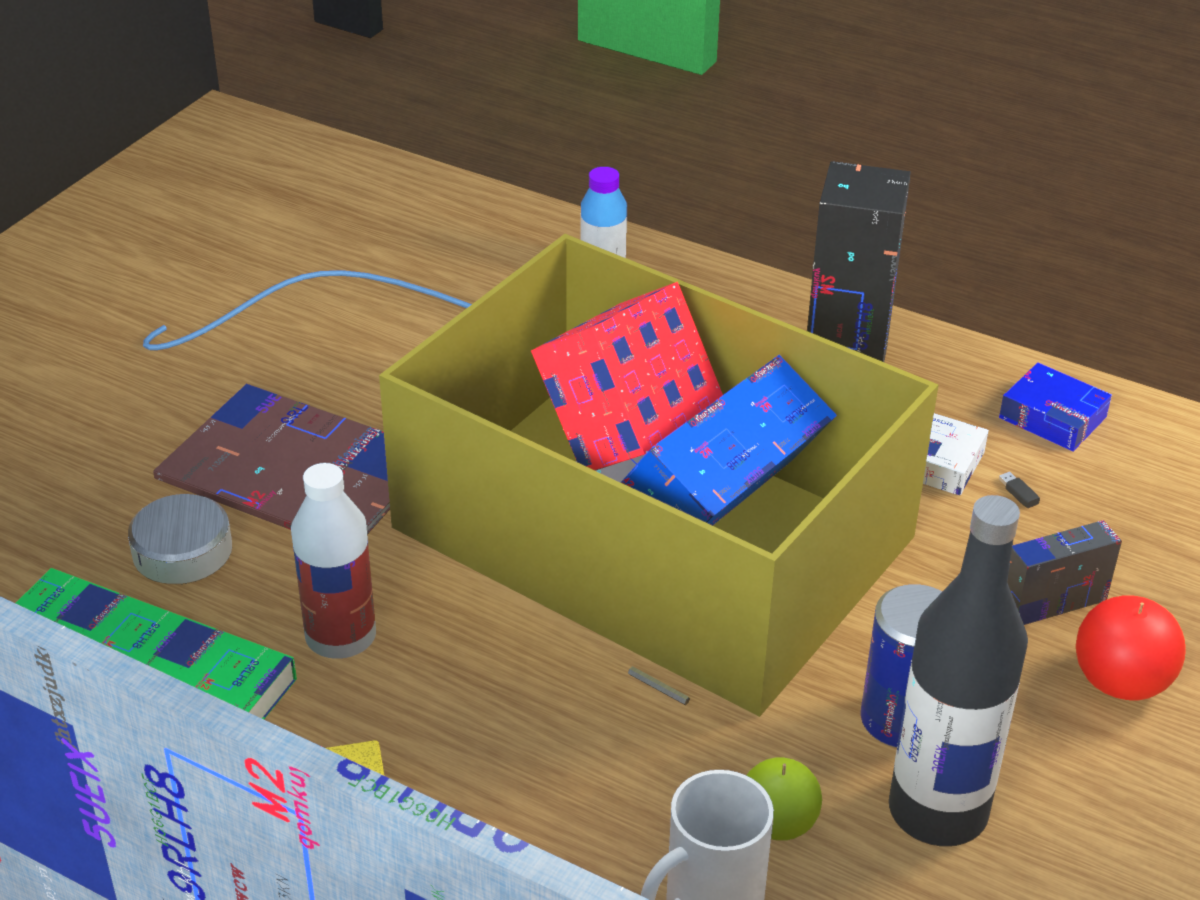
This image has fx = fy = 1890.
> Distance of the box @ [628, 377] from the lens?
Approx. 5.0 ft.
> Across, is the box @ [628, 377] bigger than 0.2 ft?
Yes.
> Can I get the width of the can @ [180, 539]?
Approx. 0.3 ft.
